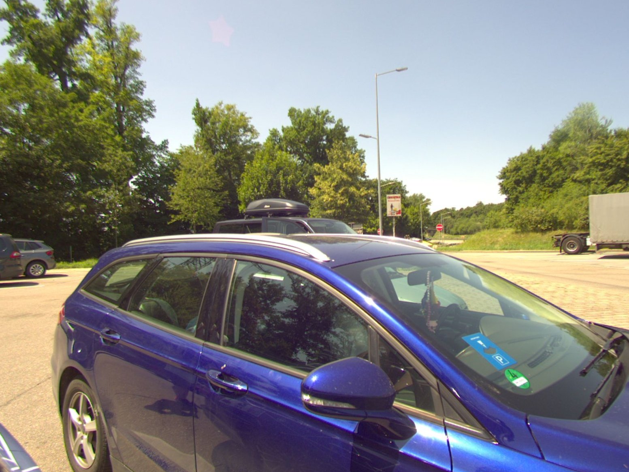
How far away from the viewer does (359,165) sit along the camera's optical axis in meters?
25.4

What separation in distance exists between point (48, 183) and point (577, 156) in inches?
2053

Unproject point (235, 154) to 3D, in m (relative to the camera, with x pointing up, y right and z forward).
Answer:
(10.02, -9.98, 51.30)

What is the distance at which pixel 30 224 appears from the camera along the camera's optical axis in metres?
25.9

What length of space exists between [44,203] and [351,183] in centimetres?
1819

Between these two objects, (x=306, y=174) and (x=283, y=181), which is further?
(x=306, y=174)

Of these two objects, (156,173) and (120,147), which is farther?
(156,173)

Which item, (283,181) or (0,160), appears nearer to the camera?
(0,160)

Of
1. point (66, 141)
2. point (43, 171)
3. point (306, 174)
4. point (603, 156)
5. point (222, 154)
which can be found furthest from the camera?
point (306, 174)

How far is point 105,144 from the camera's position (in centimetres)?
3152

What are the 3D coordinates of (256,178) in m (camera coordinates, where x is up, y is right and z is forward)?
(4.85, -5.03, 35.04)

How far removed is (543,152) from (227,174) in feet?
124

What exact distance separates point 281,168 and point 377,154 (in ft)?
38.4

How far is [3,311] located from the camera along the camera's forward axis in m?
8.68

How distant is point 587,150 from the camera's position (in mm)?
41907

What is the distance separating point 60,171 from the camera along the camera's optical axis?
24653 mm

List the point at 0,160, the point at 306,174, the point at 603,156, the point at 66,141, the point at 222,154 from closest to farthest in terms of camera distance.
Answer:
1. the point at 0,160
2. the point at 66,141
3. the point at 603,156
4. the point at 222,154
5. the point at 306,174

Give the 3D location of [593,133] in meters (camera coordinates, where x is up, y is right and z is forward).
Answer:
(10.29, 28.77, 41.30)

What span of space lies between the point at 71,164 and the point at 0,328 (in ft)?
71.9

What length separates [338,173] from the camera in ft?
77.3

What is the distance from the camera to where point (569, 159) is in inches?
1805

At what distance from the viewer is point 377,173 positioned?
27148mm

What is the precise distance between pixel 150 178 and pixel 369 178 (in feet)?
75.7
